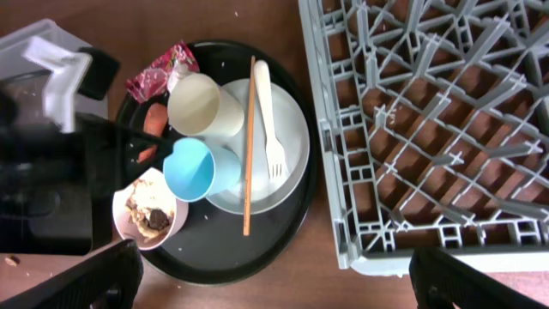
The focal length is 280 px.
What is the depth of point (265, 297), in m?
0.388
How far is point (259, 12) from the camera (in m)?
0.422
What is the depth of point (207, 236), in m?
0.423
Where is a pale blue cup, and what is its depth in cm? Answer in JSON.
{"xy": [202, 168], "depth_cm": 36.5}
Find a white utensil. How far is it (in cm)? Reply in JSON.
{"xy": [273, 147], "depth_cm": 38.8}
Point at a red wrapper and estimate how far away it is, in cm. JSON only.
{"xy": [146, 86], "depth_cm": 46.3}
